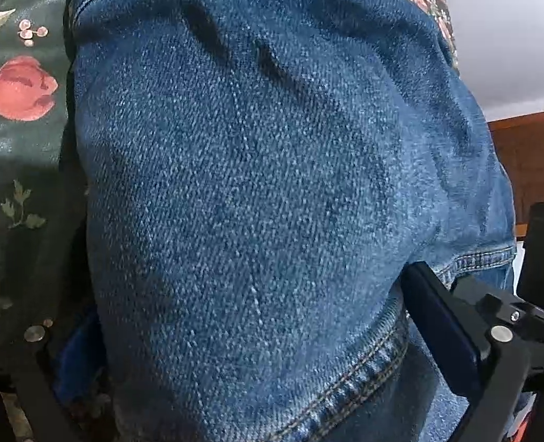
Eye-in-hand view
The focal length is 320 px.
ok so pixel column 531, row 279 and pixel column 276, row 88, which one is further away from the camera in this shot Pixel column 531, row 279
Tell me which of pixel column 523, row 111 and pixel column 142, row 357 sits nearer to the lens. Pixel column 142, row 357
Tell me how far it is between pixel column 379, row 162 and pixel column 267, row 163. Use mm. Roughly is fine. Spell it out. Twenty-eight millimetres
Could you estimate how far pixel column 277, row 57 is from the camera (mm)? Roughly is fine. Spell it out. Seventy millimetres
How far does the camera sit from pixel column 267, row 163 (mm)? Roughly is fine. Spell it out. Sixty-eight millimetres
Estimate the camera's range to pixel column 379, row 162. Use mm. Roughly is fine. Spell it out. Seventy-five millimetres
